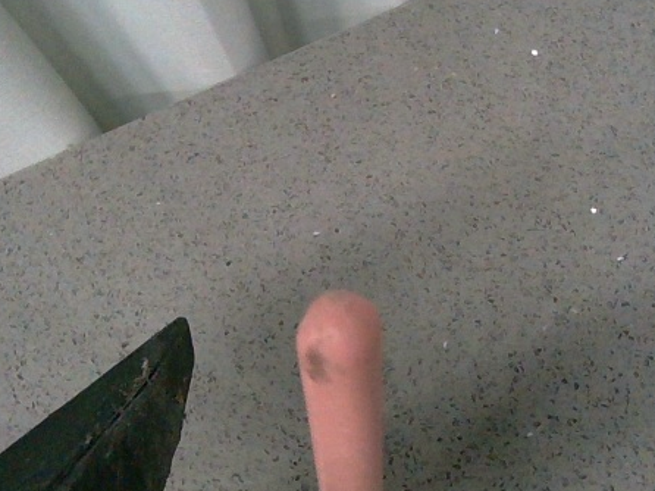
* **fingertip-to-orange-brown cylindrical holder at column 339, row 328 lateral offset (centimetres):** left by 1.1
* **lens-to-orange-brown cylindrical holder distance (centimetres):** 5.4
